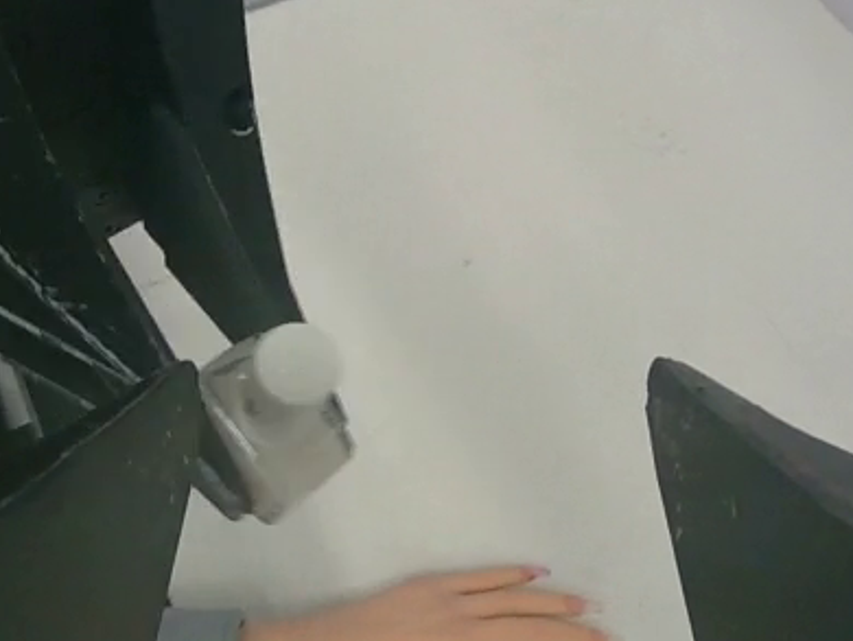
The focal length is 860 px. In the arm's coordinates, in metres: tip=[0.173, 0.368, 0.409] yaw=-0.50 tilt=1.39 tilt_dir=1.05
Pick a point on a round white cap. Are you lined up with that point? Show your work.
Round white cap: at (294, 357)
Going straight down, the gripper lands at: (367, 633)
Offset right in the picture ≈ -0.025 m
Offset up in the picture ≈ 0.016 m
Picture right, in the arm's axes = (cos(yaw), sin(yaw)) = (cos(-0.50), sin(-0.50)) = (0.878, -0.479)
Picture up, in the arm's axes = (-sin(yaw), cos(yaw)) = (0.479, 0.878)
Move = offset right × picture right + offset up × picture up = -0.025 × (0.878, -0.479) + 0.016 × (0.479, 0.878) = (-0.014, 0.026) m
New position = tip + move = (0.173, 0.368) + (-0.014, 0.026) = (0.159, 0.394) m
Distance to move = √((-0.014)² + 0.026²) = 0.030 m
Lined up (within 0.02 m)? 0.030 ≥ 0.02, so no
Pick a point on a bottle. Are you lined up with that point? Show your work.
Bottle: at (276, 412)
Going straight down, the gripper lands at: (367, 633)
Offset right in the picture ≈ -0.028 m
Offset up in the picture ≈ 0.005 m
Picture right, in the arm's axes = (cos(yaw), sin(yaw)) = (cos(-0.50), sin(-0.50)) = (0.878, -0.479)
Picture up, in the arm's axes = (-sin(yaw), cos(yaw)) = (0.479, 0.878)
Move = offset right × picture right + offset up × picture up = -0.028 × (0.878, -0.479) + 0.005 × (0.479, 0.878) = (-0.022, 0.018) m
New position = tip + move = (0.173, 0.368) + (-0.022, 0.018) = (0.151, 0.386) m
Distance to move = √((-0.022)² + 0.018²) = 0.028 m
Lined up (within 0.02 m)? 0.028 ≥ 0.02, so no
